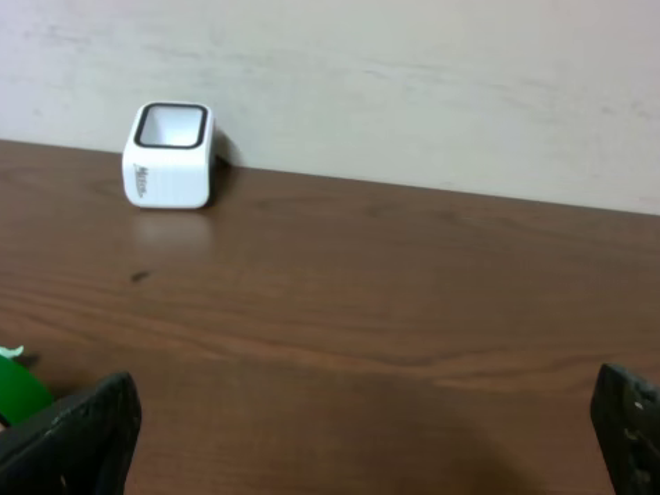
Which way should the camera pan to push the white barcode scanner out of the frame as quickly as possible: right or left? Right.
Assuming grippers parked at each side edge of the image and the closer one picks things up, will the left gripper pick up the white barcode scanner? Yes.
